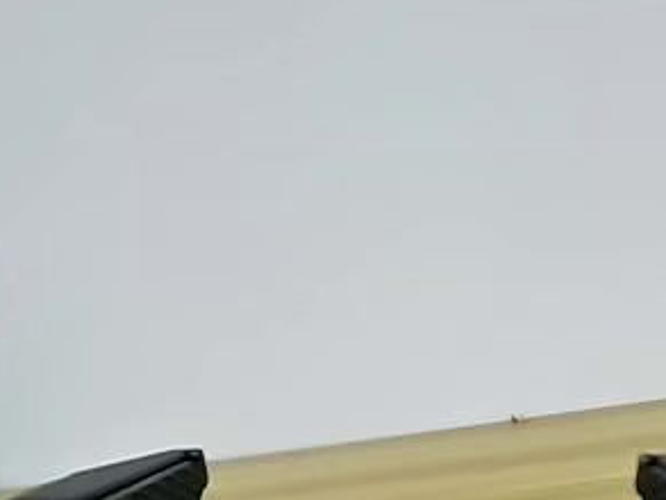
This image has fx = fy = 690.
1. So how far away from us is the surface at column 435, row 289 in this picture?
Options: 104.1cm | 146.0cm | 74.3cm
74.3cm
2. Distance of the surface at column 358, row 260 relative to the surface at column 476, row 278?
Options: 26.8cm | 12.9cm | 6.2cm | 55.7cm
12.9cm
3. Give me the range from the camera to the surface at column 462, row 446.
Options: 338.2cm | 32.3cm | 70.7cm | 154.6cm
70.7cm
